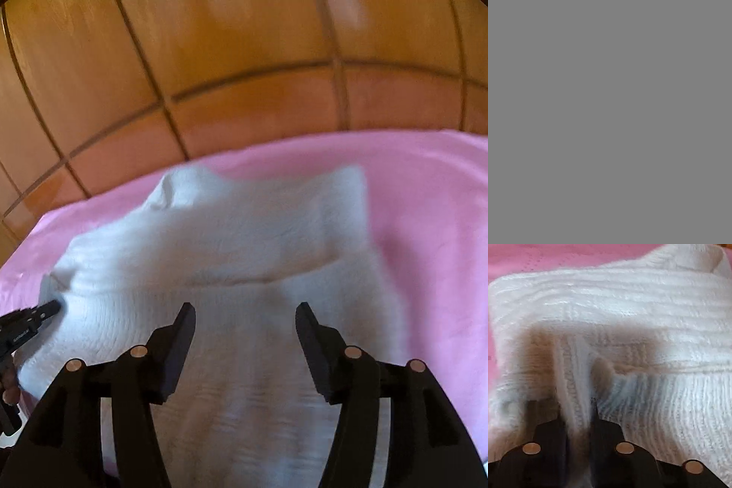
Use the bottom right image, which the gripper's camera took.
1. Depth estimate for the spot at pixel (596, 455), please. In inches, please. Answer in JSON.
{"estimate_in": 3.1}
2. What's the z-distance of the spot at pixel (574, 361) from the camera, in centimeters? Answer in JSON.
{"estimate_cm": 11.5}
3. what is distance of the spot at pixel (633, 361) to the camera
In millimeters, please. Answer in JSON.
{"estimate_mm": 143}
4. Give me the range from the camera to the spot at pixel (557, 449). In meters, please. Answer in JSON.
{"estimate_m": 0.080}
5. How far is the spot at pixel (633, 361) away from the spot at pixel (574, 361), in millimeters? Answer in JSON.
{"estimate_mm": 43}
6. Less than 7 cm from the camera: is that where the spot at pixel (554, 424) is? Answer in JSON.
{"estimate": false}
